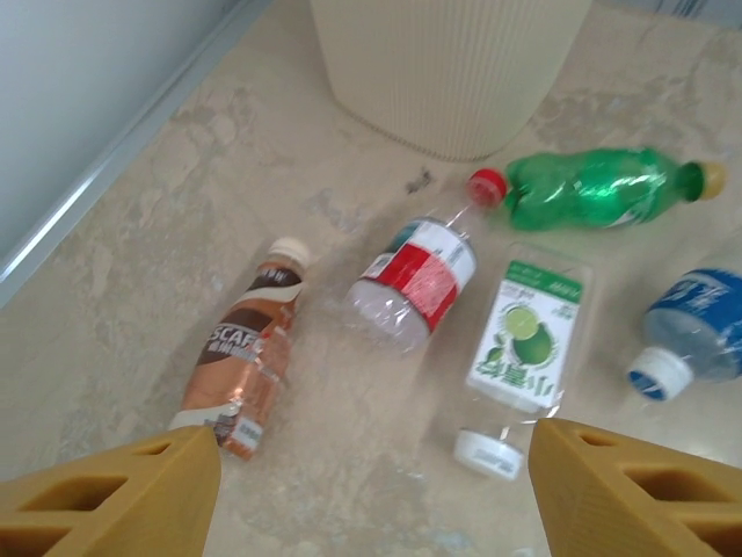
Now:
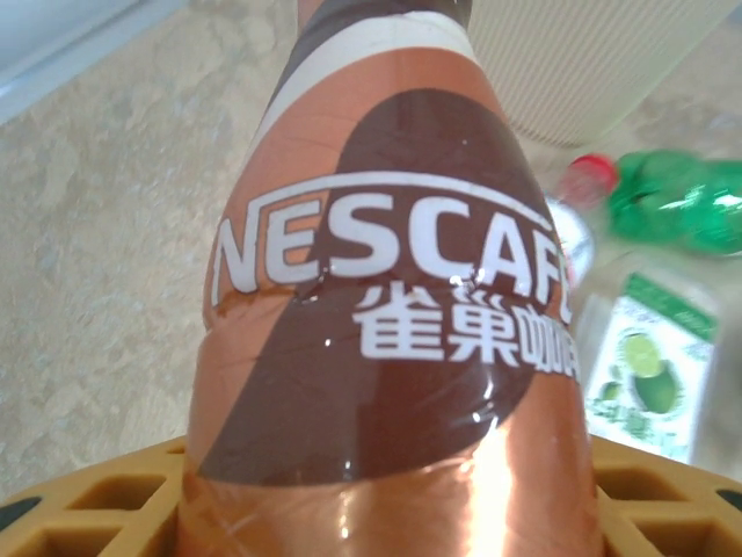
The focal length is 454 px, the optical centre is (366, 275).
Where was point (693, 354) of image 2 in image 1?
[563, 314]
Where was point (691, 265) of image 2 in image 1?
[590, 237]
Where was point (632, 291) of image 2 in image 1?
[511, 275]
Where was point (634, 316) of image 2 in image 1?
[514, 293]
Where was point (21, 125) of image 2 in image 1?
[72, 241]
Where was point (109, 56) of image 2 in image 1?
[121, 175]
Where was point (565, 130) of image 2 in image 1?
[467, 150]
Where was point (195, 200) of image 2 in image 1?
[194, 269]
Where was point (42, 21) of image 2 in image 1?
[74, 156]
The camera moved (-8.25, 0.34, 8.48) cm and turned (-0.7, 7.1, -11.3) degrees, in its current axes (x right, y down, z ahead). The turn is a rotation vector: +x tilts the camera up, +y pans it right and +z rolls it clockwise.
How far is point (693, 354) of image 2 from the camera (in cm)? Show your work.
Same point in image 1: (563, 314)
Lens distortion: small
Corrected for the turn = (563, 314) rotated by (0.7, -7.1, 11.3) degrees = (489, 338)
Shift in x = 489 - 693 = -204 px
Pixels from centre = 489 - 366 = 123 px
Depth = (focal length · move right - pixels from centre · move ahead) / shift = (454 · (-8.25) - 123 · 8.48) / (-204) = (-3745.5 - 1043.04) / (-204) = -4788.54 / (-204) = 23.5 cm
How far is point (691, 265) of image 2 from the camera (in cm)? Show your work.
Same point in image 1: (590, 237)
Lens distortion: small
Corrected for the turn = (590, 237) rotated by (0.7, -7.1, 11.3) degrees = (528, 271)
Shift in x = 528 - 691 = -163 px
Pixels from centre = 528 - 366 = 162 px
Depth = (focal length · move right - pixels from centre · move ahead) / shift = (454 · (-8.25) - 162 · 8.48) / (-163) = (-3745.5 - 1373.76) / (-163) = -5119.26 / (-163) = 31.4 cm
